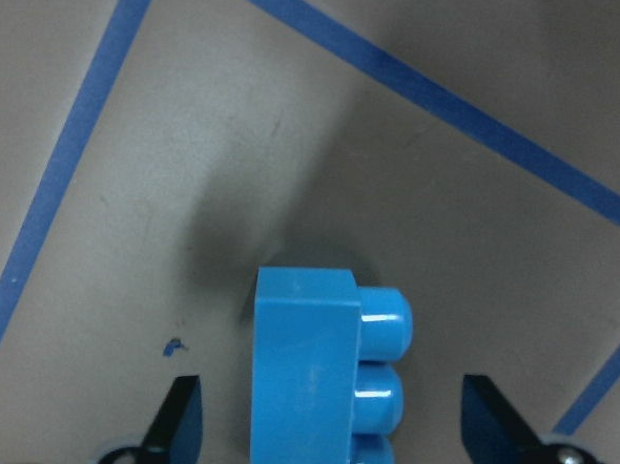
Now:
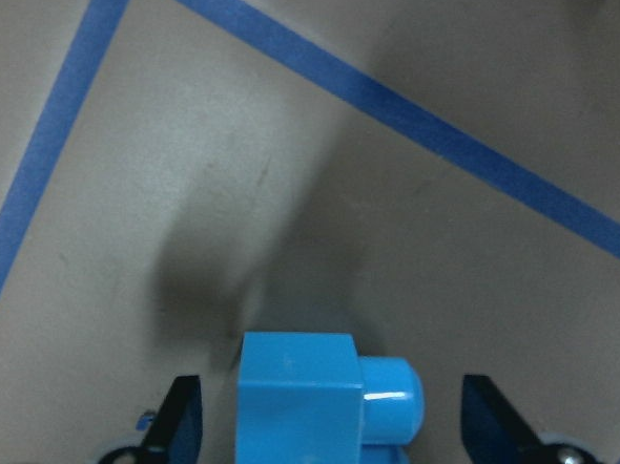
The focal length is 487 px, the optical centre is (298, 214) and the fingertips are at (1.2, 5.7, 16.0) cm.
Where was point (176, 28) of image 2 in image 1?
out of view
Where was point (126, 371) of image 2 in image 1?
[156, 302]
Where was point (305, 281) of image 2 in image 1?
[311, 222]
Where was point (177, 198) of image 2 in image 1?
[202, 147]
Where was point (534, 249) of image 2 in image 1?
[509, 194]
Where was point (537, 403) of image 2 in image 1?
[513, 336]
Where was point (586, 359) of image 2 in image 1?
[557, 297]
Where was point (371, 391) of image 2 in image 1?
[367, 313]
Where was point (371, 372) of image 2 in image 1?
[368, 299]
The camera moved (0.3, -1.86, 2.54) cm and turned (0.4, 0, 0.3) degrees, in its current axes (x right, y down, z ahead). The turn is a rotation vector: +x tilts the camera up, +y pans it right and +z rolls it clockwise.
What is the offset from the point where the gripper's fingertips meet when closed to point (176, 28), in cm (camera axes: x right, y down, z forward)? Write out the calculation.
In image 1: out of view, so can't triangulate
Depth by eye ~ 14.4 cm
Right of the camera = (x - centre x) * depth / focal length = (176 - 298) * 14.4 / 487 = -3.6 cm
Down from the camera = (y - centre y) * depth / focal length = (28 - 214) * 14.4 / 487 = -5.5 cm
From the fingertips = (right, down, depth) - fingertips = (-3.6, -5.5, 14.4) - (1.2, 5.7, 16.0) = (-4.8, -11.2, -1.6) cm
Between the fingers? no
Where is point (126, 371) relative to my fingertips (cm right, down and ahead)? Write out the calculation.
In image 1: (156, 302)
Lens distortion: small
With the camera's turn undone = (156, 302) rotated by (-0.4, 0, -0.3) degrees = (156, 306)
Parallax in y = 306 - 371 = -65 px
Pixels from centre = 306 - 214 = 92 px
Depth = (focal length * move down - pixels from centre * move ahead) / parallax = (487 * (-1.86) - 92 * 2.54) / (-65) = (-905.82 - 233.68) / (-65) = -1139.5 / (-65) = 17.5 cm
Right of the camera = (x - centre x) * depth / focal length = (126 - 298) * 17.5 / 487 = -6.2 cm
Down from the camera = (y - centre y) * depth / focal length = (371 - 214) * 17.5 / 487 = 5.6 cm
From the fingertips = (right, down, depth) - fingertips = (-6.2, 5.6, 17.5) - (1.2, 5.7, 16.0) = (-7.4, -0.1, 1.5) cm
Between the fingers? no
